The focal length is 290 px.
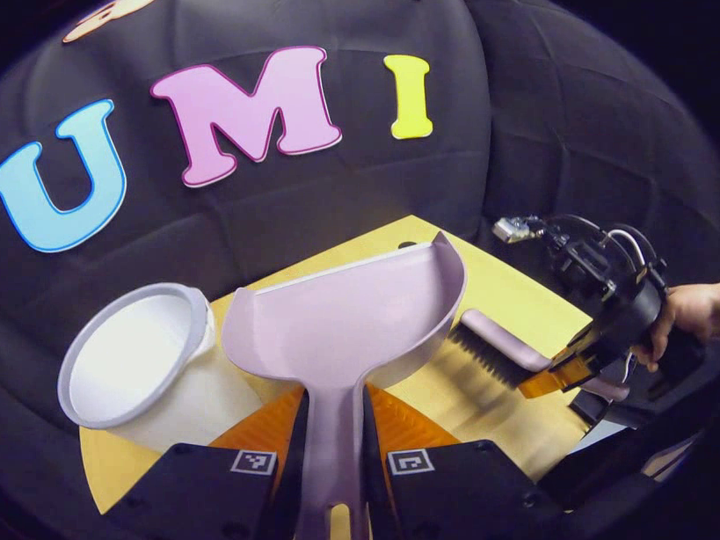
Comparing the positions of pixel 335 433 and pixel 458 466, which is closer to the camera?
pixel 458 466

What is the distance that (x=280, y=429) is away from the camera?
9.0 centimetres

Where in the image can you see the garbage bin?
[138, 372]

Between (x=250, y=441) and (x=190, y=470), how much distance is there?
3.1cm

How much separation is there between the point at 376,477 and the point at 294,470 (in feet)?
0.093

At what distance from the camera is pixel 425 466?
6.3 cm

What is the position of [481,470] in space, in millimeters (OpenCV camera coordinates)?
(39, 66, 57)

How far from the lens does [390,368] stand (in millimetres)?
147

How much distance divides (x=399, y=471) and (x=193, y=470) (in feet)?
0.203

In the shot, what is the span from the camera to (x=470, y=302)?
0.520m

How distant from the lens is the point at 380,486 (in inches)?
2.33

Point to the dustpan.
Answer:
(344, 324)

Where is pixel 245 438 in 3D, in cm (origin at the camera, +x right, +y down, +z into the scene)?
(-4.1, 7.1, 8.1)

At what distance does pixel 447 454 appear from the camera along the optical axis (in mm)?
69

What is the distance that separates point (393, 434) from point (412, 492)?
1.50 inches

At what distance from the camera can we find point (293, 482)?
0.212 ft

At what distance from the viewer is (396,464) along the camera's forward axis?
65 millimetres
